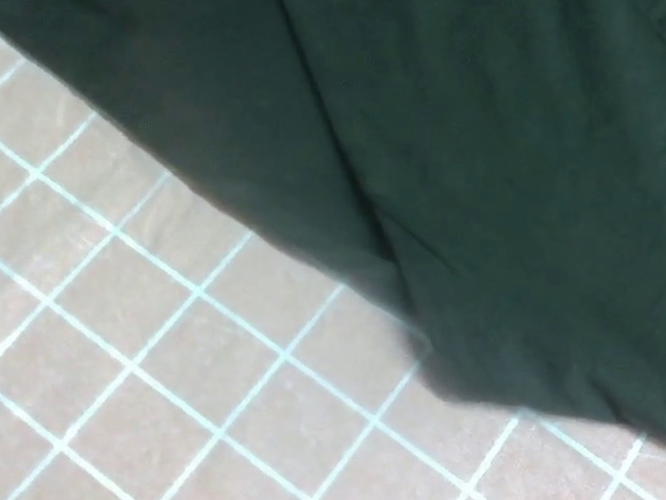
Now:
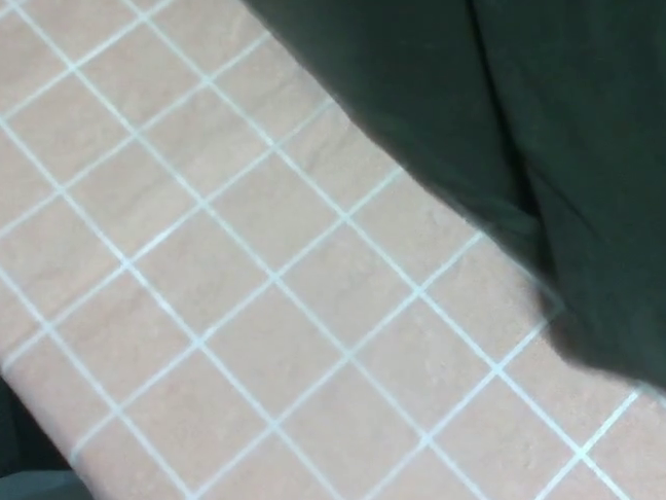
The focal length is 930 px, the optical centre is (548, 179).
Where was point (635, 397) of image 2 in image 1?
[515, 423]
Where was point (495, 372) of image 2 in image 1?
[373, 424]
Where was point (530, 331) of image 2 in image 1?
[404, 376]
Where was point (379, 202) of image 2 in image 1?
[233, 270]
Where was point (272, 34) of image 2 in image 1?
[99, 114]
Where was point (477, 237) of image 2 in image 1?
[338, 290]
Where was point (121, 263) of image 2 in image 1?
out of view
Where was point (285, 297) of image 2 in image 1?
[145, 385]
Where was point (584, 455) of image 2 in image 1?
[471, 490]
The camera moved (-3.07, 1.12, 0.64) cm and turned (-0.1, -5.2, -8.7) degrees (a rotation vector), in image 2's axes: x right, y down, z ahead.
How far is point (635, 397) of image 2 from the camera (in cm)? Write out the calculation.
In image 1: (515, 423)
Lens distortion: small
Corrected for the turn = (515, 423) rotated by (0.1, 5.2, 8.7) degrees = (563, 420)
Parallax in x = 563 - 635 = -72 px
Pixels from centre = 563 - 548 = 15 px
Depth = (focal length · move right - pixels from centre · move ahead) / parallax = (930 · (-3.07) - 15 · 0.64) / (-72) = (-2855.1 - 9.6) / (-72) = -2864.7 / (-72) = 39.8 cm
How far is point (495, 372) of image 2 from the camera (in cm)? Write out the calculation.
In image 1: (373, 424)
Lens distortion: small
Corrected for the turn = (373, 424) rotated by (0.1, 5.2, 8.7) degrees = (425, 396)
Parallax in x = 425 - 495 = -70 px
Pixels from centre = 425 - 548 = -123 px
Depth = (focal length · move right - pixels from centre · move ahead) / parallax = (930 · (-3.07) - (-123) · 0.64) / (-70) = (-2855.1 - (-78.72)) / (-70) = -2776.38 / (-70) = 39.7 cm
